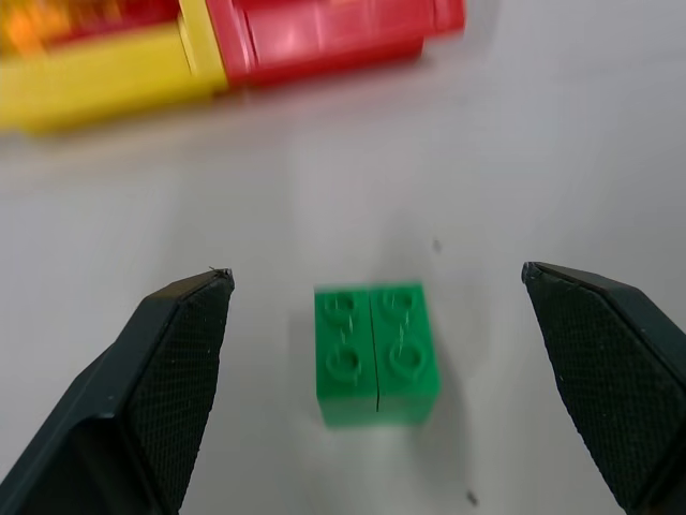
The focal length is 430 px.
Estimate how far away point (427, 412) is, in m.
0.133
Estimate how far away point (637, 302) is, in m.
0.071
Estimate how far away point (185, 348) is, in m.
0.073
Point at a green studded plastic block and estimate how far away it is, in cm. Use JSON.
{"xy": [403, 342], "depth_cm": 12.2}
